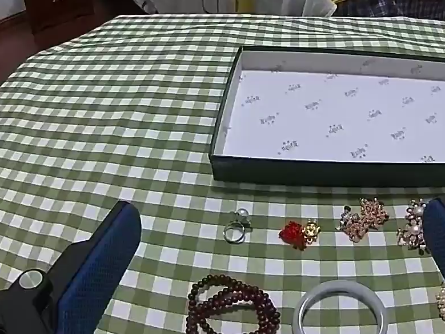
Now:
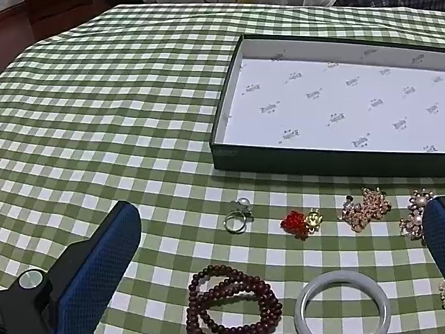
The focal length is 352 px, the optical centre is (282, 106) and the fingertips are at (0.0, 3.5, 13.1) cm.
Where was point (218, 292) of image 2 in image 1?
[217, 302]
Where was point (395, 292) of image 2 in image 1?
[392, 301]
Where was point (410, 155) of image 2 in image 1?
[408, 165]
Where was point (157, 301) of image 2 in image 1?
[158, 310]
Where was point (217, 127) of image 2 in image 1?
[216, 139]
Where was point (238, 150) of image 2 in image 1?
[237, 162]
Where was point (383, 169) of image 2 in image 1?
[381, 179]
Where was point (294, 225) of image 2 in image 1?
[292, 235]
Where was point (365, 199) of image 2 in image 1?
[362, 209]
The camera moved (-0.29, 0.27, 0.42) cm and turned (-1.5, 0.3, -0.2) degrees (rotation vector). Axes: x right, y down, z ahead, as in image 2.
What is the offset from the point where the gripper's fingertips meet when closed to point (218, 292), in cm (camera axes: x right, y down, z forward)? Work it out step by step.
In image 1: (217, 302)
Lens distortion: too large to triangulate
Depth by eye ≈ 22.8 cm
Right of the camera ≈ -4.7 cm
Down from the camera ≈ 13.6 cm
From the fingertips = (right, down, depth) - fingertips = (-4.7, 13.6, 22.8) - (0.0, 3.5, 13.1) = (-4.7, 10.1, 9.7) cm
Between the fingers? no
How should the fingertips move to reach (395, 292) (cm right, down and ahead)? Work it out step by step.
In image 1: (392, 301)
Lens distortion: too large to triangulate
Depth by eye ≈ 23.0 cm
Right of the camera ≈ 8.5 cm
Down from the camera ≈ 14.1 cm
From the fingertips = (right, down, depth) - fingertips = (8.5, 14.1, 23.0) - (0.0, 3.5, 13.1) = (8.5, 10.6, 9.9) cm
Between the fingers? no
